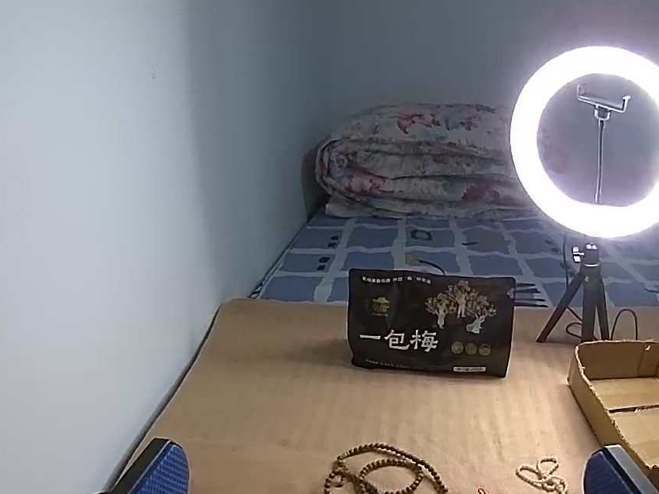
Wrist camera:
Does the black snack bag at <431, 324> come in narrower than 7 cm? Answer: nope
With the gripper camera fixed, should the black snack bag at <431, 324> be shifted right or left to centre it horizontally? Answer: left
